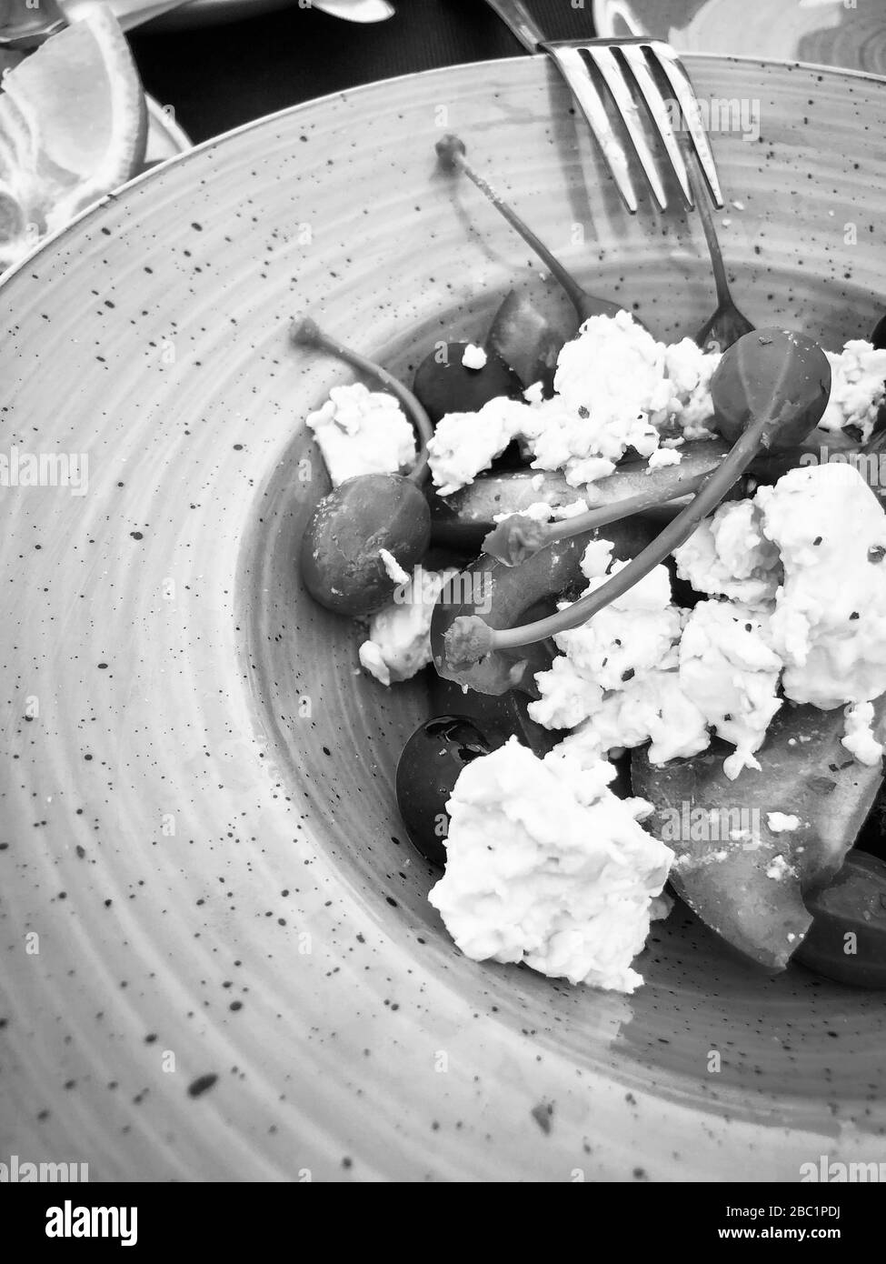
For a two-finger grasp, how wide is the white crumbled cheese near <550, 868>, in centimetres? Close to 2.7 cm.
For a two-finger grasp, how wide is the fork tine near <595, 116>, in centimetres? Close to 0.3 cm.
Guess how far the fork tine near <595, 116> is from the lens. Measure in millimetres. 171 mm, roughly.
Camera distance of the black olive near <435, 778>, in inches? Approximately 5.5 in.
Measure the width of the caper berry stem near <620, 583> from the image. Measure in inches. My estimate is 0.1 in.
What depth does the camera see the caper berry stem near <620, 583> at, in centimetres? I'd say 13.5 cm.
